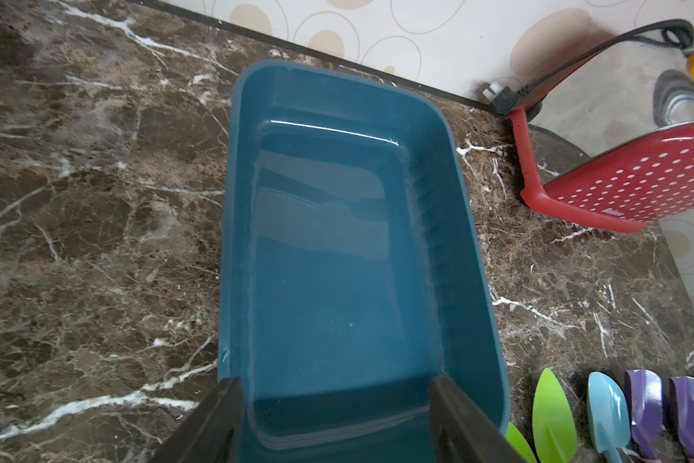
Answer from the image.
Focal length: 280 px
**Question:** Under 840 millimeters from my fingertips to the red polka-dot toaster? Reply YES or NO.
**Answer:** YES.

